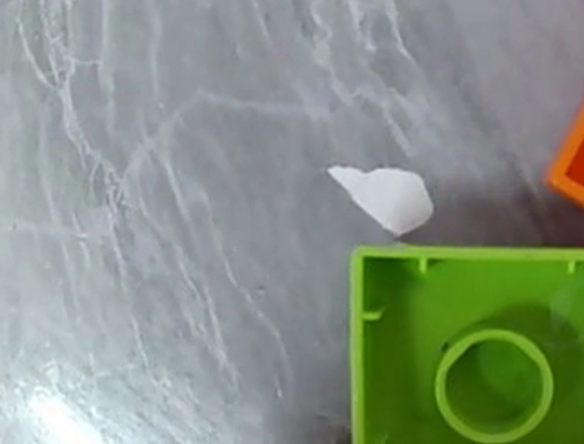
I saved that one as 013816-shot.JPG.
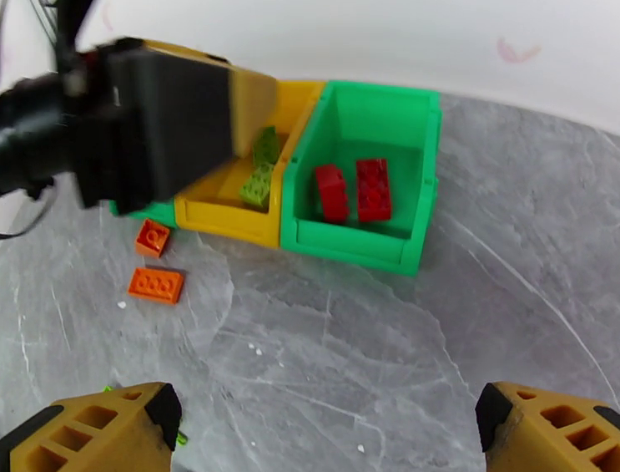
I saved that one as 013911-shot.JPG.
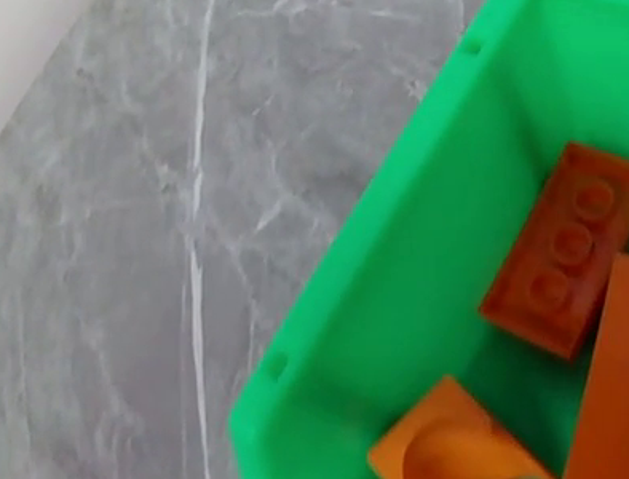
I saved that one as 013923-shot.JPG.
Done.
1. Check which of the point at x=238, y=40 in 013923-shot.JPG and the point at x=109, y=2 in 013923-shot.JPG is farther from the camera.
The point at x=109, y=2 in 013923-shot.JPG
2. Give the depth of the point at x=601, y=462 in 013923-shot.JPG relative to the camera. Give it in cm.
Roughly 14.2 centimeters
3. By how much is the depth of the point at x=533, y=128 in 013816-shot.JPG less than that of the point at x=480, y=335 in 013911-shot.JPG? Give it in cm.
17.0 centimeters
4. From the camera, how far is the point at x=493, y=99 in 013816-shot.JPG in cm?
Roughly 9.3 centimeters
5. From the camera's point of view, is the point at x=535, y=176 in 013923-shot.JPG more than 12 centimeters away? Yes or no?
Yes
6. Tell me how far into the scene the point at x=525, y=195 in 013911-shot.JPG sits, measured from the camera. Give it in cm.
Roughly 32.3 centimeters
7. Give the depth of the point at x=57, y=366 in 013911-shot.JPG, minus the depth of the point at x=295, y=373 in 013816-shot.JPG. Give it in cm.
21.7 centimeters
